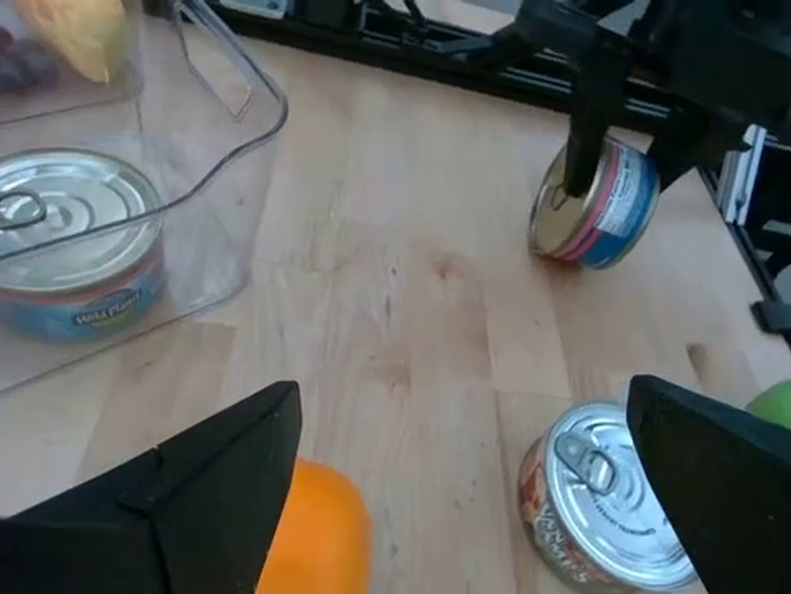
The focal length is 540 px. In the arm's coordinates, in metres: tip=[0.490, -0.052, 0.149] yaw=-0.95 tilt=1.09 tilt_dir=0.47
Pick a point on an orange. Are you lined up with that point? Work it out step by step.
Orange: pixel (322, 532)
Going straight down, the gripper lands at: (370, 539)
Offset right in the image ≈ -0.017 m
Offset up in the image ≈ -0.004 m
Image right, in the arm's axes = (cos(yaw), sin(yaw)) = (cos(-0.95), sin(-0.95)) = (0.582, -0.813)
Image up, in the arm's axes = (-sin(yaw), cos(yaw)) = (0.813, 0.582)
Move = offset right × image right + offset up × image up = -0.017 × (0.582, -0.813) + (-0.004) × (0.813, 0.582) = (-0.013, 0.011) m
Goal = tip + move = (0.490, -0.052) + (-0.013, 0.011) = (0.477, -0.041) m
Distance to move = √((-0.013)² + 0.011²) = 0.017 m
Lined up (within 0.02 m)? 0.017 < 0.02, so yes
